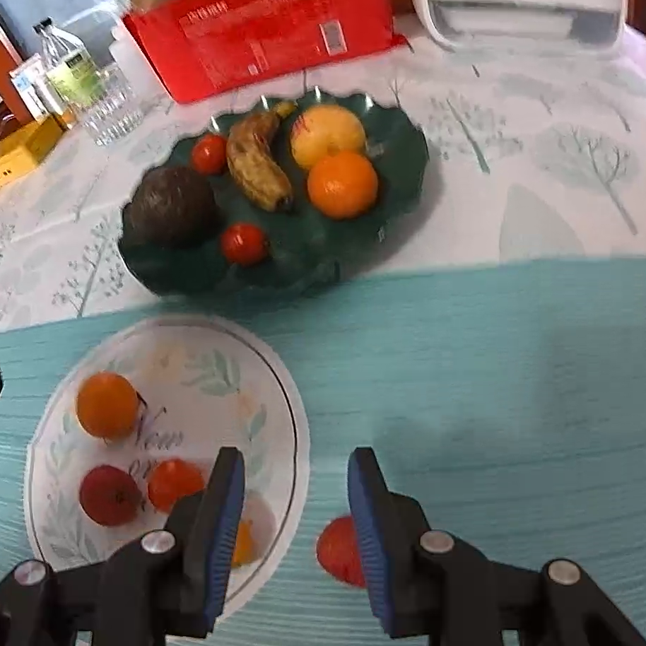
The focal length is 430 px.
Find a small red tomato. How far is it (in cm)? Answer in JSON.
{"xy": [244, 242], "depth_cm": 26.5}
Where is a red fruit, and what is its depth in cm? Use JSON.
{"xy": [338, 554], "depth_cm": 15.5}
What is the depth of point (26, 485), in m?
0.249
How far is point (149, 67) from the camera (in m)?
0.484
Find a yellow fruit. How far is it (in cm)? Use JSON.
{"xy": [326, 130], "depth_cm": 26.7}
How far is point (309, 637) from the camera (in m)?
0.164
